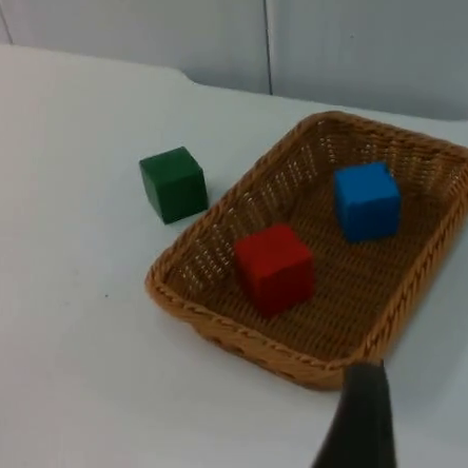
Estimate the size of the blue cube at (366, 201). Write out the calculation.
Real span ≈ 6.8 cm
Opposite edges: (361, 165), (373, 238)
Apparent span = sqrt((373 - 361)^2 + (238 - 165)^2) = 74 px
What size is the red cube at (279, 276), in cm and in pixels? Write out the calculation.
Real span ≈ 6.8 cm
Opposite edges: (259, 232), (292, 306)
Apparent span = sqrt((292 - 259)^2 + (306 - 232)^2) = 81 px
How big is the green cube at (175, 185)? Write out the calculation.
Real span ≈ 6.5 cm
Opposite edges: (165, 153), (185, 216)
Apparent span = sqrt((185 - 165)^2 + (216 - 153)^2) = 66 px
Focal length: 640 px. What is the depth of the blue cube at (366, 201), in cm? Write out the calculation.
Distance = focal length * real span / apparent span = 640 * 6.8 / 74 = 58.8 cm
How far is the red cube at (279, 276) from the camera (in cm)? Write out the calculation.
Distance = focal length * real span / apparent span = 640 * 6.8 / 81 = 53.7 cm
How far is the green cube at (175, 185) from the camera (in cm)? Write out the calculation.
Distance = focal length * real span / apparent span = 640 * 6.5 / 66 = 63.0 cm
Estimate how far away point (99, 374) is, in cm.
50.7
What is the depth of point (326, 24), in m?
0.76
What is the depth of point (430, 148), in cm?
61.6
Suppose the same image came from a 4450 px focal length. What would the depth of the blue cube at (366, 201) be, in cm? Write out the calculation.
Distance = focal length * real span / apparent span = 4450 * 6.8 / 74 = 408.9 cm
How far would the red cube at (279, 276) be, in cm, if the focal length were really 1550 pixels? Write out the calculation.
Distance = focal length * real span / apparent span = 1550 * 6.8 / 81 = 130.1 cm
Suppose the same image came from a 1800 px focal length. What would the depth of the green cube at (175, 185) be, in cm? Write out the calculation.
Distance = focal length * real span / apparent span = 1800 * 6.5 / 66 = 177.3 cm
